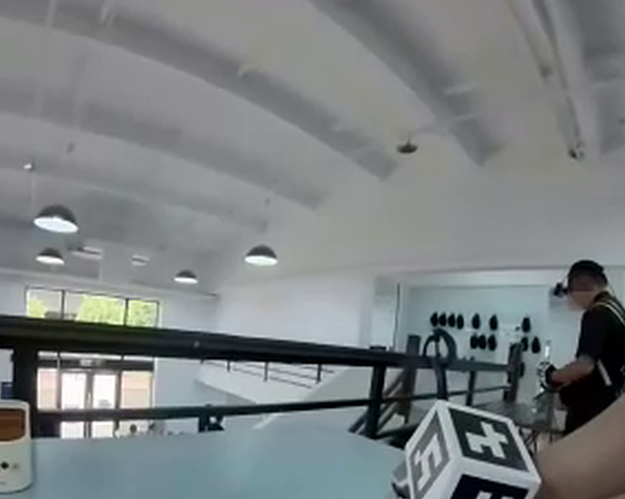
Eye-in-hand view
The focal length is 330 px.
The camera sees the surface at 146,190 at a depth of 547.4 centimetres.
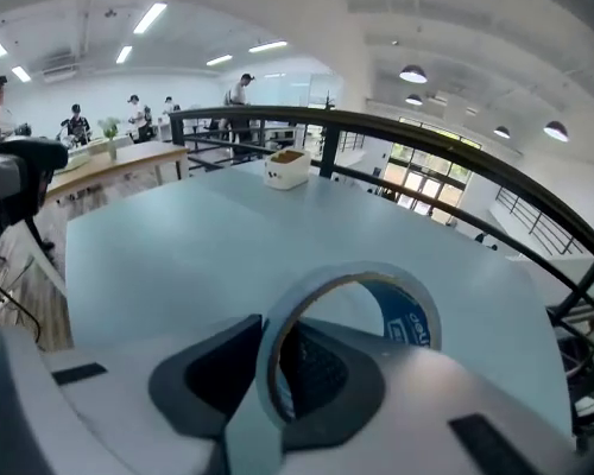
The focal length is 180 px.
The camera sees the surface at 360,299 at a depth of 27.4 centimetres.
